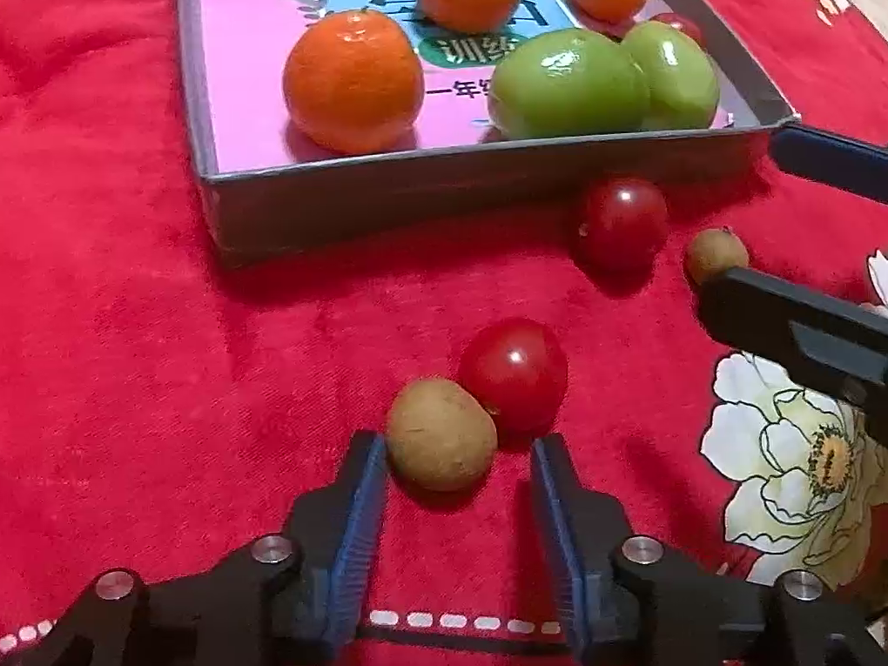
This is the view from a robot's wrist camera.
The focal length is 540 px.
In this gripper camera view, is the small brown round fruit @ (x=442, y=441) too wide to fit between fingers that open to 60mm? Yes or no? -> no
To reach the tangerine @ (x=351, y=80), which way would the cherry tomato @ (x=515, y=363) need to slide across the image, right or left? -> left
In the picture, would the grey cardboard tray @ (x=259, y=213) be moved right or left to get to the small brown round fruit @ (x=442, y=441)? -> right
If someone slid the grey cardboard tray @ (x=259, y=213) over to the cherry tomato @ (x=515, y=363), would it travel up or down in the frame? -> down
Measured from the cherry tomato @ (x=515, y=363), is the tangerine up or down in the camera frame? -> up
